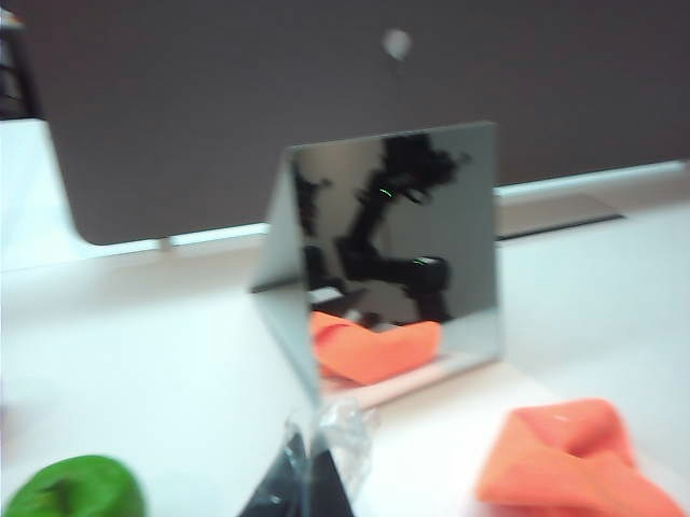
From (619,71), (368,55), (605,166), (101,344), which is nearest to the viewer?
(101,344)

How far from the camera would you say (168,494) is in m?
0.357

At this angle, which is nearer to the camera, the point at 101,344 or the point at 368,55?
the point at 101,344

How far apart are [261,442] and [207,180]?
353 mm

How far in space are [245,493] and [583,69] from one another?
753 millimetres

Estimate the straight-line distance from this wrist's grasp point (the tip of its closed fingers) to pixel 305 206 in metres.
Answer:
0.289

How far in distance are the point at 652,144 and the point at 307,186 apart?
0.823 m

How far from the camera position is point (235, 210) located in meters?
0.659

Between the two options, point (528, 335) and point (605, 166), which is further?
point (605, 166)

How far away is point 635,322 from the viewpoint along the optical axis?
55.2 centimetres

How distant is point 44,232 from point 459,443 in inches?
24.25

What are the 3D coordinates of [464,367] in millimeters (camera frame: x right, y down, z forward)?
(106, 104, 471)

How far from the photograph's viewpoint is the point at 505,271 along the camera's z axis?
0.637 m

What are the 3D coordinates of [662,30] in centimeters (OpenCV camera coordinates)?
(49.1, -36.6, 77.9)

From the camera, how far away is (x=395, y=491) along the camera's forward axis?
0.365 meters

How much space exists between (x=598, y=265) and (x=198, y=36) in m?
0.570

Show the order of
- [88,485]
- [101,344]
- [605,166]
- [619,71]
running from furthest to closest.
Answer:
1. [605,166]
2. [619,71]
3. [101,344]
4. [88,485]

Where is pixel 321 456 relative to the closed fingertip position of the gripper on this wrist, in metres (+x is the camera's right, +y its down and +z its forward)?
(0.003, -0.003, -0.008)

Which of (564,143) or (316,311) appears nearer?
(316,311)

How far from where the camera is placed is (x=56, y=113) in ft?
1.715

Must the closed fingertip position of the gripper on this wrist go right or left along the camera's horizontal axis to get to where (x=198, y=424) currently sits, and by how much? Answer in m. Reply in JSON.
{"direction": "left", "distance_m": 0.121}

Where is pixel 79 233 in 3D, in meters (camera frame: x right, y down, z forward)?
(-0.333, -0.032, 0.596)

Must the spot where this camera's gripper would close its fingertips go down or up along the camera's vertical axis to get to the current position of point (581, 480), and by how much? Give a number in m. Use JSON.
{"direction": "down", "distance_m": 0.090}

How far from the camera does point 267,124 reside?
2.019 ft

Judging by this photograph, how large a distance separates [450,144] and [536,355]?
23.7 centimetres

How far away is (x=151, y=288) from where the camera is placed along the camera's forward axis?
579 millimetres

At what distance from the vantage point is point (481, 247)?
451 mm
